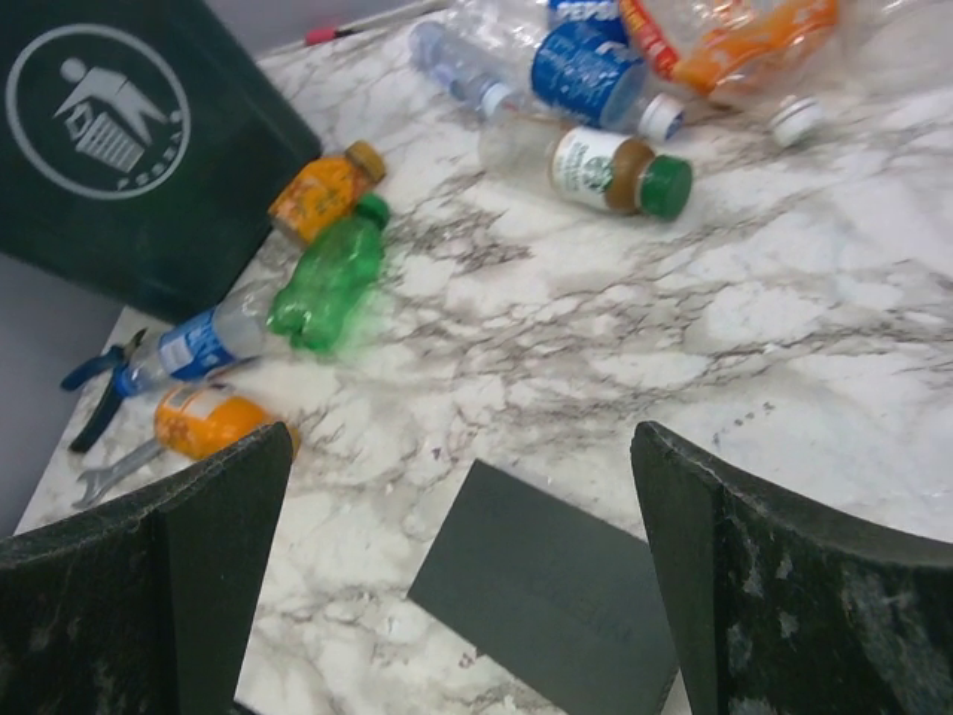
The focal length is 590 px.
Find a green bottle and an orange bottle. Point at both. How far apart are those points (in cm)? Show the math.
Green bottle: at (338, 267), depth: about 49.2 cm
Orange bottle: at (325, 189), depth: about 54.0 cm
Offset in the image plane: about 8.4 cm
Depth offset = 54.0 - 49.2 = 4.8 cm
Total distance = sqrt(offset in the image plane^2 + depth offset^2) = sqrt(8.4^2 + 4.8^2) = 9.7 cm
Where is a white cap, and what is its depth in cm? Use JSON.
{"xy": [801, 118], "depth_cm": 37.3}
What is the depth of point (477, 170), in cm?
52.9
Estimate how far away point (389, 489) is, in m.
0.44
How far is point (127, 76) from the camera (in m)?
0.47
